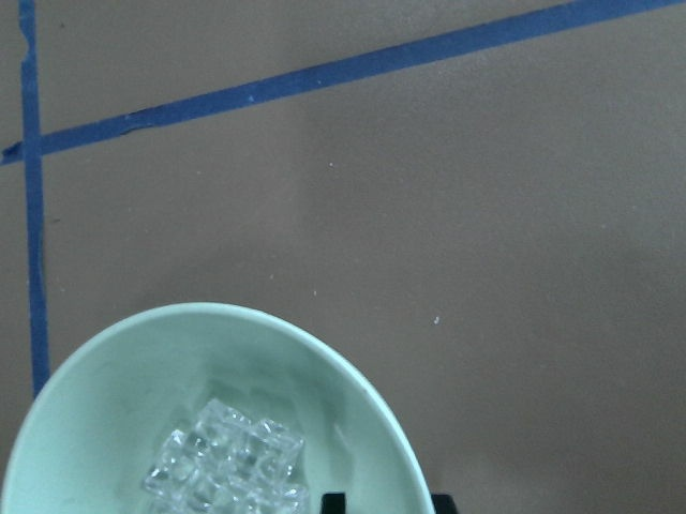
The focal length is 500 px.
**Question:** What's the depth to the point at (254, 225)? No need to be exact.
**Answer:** 20 centimeters

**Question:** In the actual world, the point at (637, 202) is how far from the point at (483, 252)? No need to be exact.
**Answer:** 5 centimeters

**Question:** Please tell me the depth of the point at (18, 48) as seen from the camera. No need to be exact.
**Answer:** 24 centimeters

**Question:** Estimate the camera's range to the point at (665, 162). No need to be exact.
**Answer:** 17 centimeters

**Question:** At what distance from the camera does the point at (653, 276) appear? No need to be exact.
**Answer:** 17 centimeters

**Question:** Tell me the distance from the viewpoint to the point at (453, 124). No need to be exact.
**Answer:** 19 centimeters

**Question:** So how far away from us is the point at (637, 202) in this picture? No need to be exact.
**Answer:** 17 centimeters

